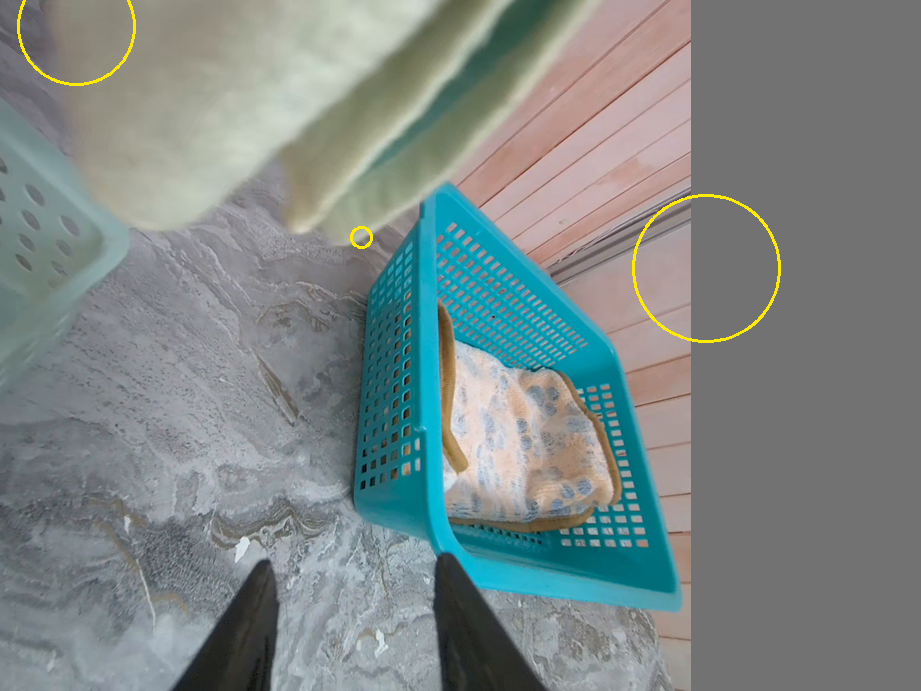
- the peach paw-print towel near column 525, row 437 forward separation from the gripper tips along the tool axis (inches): 11
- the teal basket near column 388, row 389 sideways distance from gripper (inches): 1 right
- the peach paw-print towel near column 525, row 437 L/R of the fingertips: right
